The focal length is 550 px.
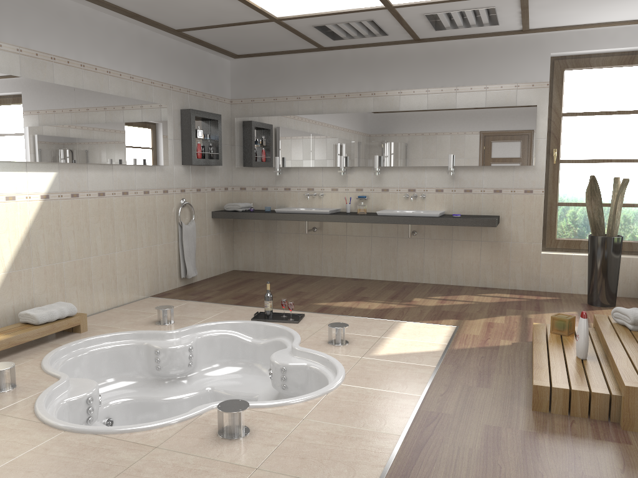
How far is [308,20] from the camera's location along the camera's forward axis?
501 centimetres

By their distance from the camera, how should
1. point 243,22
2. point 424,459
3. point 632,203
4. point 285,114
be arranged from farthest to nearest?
point 285,114 > point 632,203 > point 243,22 > point 424,459

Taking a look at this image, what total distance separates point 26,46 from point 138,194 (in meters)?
1.63

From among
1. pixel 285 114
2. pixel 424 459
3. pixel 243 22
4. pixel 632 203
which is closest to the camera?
pixel 424 459

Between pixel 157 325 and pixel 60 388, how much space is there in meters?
1.33

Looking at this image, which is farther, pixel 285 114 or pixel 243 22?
pixel 285 114

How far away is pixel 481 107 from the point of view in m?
5.70

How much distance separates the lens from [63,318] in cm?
411

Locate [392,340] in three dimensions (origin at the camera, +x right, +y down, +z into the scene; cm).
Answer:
(54, 74, 405)

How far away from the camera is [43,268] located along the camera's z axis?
4291 millimetres

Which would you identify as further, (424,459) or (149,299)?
(149,299)

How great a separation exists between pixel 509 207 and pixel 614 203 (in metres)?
1.00

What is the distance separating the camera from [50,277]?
4363mm

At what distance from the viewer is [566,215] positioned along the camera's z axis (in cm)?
577

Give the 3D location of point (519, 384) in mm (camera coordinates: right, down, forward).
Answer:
(1158, 841, 3194)

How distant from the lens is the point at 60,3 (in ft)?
14.2

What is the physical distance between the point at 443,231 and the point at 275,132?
228cm

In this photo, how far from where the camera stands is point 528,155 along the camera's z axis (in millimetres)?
5589

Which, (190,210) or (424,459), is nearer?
(424,459)

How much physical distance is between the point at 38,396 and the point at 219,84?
14.6 feet

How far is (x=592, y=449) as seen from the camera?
244 cm

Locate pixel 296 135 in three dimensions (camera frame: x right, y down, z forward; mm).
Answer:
(-259, -1207, 6469)

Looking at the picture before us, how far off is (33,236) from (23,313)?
23.9 inches
